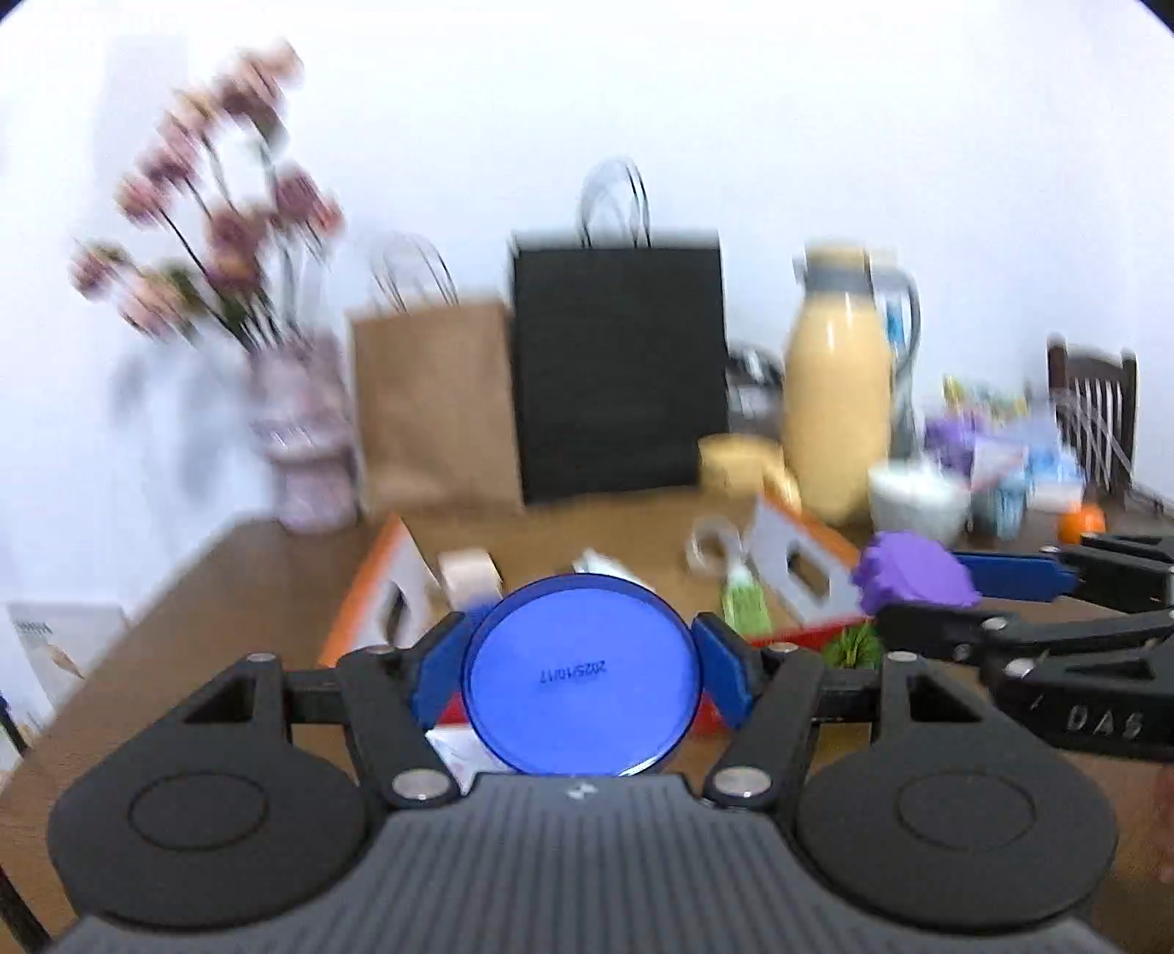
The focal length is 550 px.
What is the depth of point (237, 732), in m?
0.061
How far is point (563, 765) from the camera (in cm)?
12.6
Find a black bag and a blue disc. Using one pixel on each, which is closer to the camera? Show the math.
Black bag: at (621, 366), depth: about 63.1 cm
Blue disc: at (580, 674), depth: about 14.1 cm
Depths: 14.1 < 63.1
Closer: blue disc
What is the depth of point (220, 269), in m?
0.436
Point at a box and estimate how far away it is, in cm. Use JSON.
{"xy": [382, 579], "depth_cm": 35.9}
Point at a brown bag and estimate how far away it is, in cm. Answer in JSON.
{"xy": [434, 410], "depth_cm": 65.2}
